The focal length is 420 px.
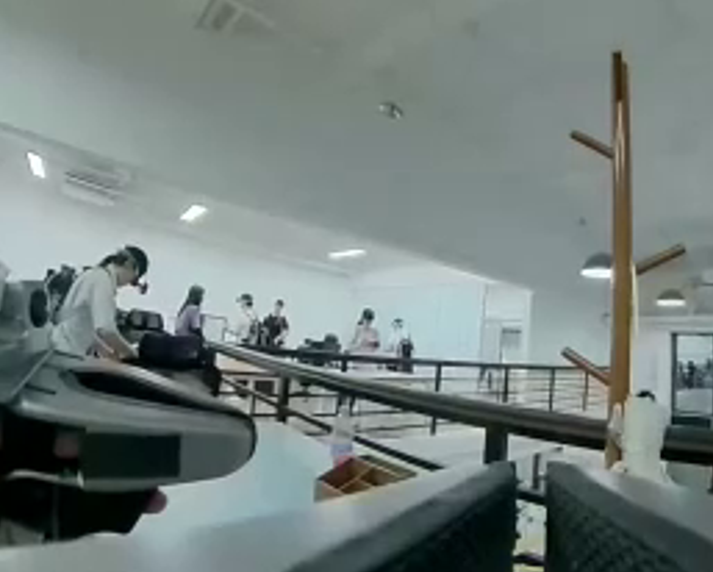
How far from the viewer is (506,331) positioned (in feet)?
19.45

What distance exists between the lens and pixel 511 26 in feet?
9.02

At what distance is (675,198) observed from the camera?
3904mm

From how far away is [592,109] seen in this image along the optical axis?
3285 millimetres

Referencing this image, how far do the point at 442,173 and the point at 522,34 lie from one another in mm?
1937

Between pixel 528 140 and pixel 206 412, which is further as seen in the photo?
pixel 528 140

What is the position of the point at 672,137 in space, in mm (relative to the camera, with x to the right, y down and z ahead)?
(2982, -1495, 3132)

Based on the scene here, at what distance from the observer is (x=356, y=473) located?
1.08 metres

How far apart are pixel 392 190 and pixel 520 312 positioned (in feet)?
9.22

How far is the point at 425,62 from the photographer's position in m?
3.45

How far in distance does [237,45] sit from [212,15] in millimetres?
384

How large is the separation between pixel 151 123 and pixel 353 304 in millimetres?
3539

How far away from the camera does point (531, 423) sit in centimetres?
109.3

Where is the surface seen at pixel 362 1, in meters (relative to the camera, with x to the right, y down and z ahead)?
(-0.099, -2.172, 2.961)

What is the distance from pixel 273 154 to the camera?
161.95 inches

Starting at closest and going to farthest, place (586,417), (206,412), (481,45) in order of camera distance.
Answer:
(206,412) → (586,417) → (481,45)

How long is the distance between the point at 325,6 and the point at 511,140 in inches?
90.50

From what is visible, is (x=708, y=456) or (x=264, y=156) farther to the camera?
(x=264, y=156)

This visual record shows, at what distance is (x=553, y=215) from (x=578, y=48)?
2945 mm

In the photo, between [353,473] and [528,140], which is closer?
[353,473]

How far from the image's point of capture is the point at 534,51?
290.7cm

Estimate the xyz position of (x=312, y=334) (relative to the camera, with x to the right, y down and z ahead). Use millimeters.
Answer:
(-636, 682, 6233)

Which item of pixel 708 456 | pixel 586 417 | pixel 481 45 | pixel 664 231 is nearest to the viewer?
pixel 708 456
